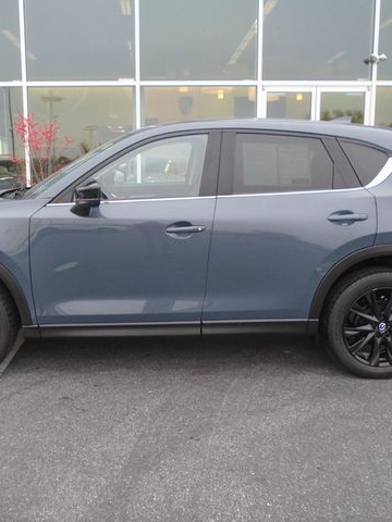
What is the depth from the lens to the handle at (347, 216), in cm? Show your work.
Edges: (327, 217), (368, 217)
Actual size parallel to the image plane ≈ 24.8 cm
Apparent size = 368 − 327 = 41 px
Focal length ≈ 520 px
Depth = focal length × actual size / apparent size = 520 × 24.8 / 41 = 314.5 cm
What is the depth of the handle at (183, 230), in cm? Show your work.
Edges: (165, 230), (205, 228)
Actual size parallel to the image plane ≈ 23.8 cm
Apparent size = √((205 − 165)² + (230 − 228)²) = 40 px
Depth = focal length × actual size / apparent size = 520 × 23.8 / 40 = 309.4 cm
